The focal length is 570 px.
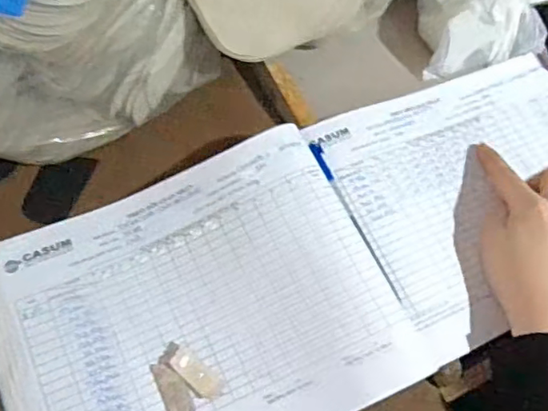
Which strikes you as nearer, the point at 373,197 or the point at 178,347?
the point at 178,347

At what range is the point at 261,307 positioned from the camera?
1.359ft

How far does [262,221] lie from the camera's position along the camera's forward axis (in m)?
0.43

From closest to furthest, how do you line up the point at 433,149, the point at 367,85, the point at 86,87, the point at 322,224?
the point at 86,87, the point at 322,224, the point at 433,149, the point at 367,85

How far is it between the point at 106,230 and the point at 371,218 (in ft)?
0.68

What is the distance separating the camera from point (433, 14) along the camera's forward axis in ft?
1.73

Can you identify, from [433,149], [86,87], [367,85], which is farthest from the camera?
[367,85]

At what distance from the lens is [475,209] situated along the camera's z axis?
1.577 feet

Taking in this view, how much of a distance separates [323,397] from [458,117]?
27.6 cm

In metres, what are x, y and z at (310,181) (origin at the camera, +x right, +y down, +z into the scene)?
(0.027, -0.019, 0.440)

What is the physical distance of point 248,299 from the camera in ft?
1.37

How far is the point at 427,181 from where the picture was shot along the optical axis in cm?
48.7

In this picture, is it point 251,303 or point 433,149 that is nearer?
point 251,303

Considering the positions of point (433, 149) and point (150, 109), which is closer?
point (150, 109)

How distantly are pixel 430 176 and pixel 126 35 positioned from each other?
0.27m

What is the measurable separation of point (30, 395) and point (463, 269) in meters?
0.33

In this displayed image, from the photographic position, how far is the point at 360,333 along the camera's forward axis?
0.41 m

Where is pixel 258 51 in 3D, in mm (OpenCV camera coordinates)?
(-12, -114, 423)

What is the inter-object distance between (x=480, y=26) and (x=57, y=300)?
41.8 cm

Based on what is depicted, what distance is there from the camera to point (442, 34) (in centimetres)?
52.1

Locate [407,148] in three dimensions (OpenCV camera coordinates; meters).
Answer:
(0.111, -0.048, 0.496)

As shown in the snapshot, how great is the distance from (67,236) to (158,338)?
0.10m

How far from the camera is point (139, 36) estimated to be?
373mm
